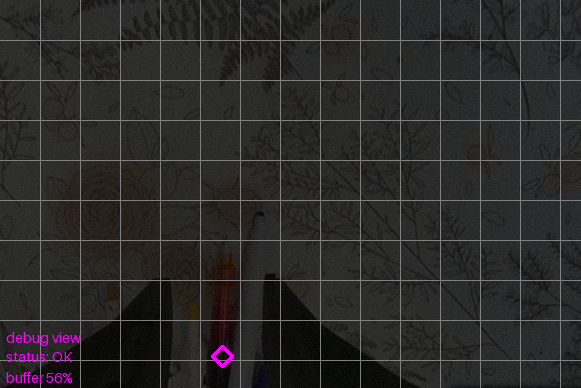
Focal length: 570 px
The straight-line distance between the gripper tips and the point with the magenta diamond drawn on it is 10 cm.
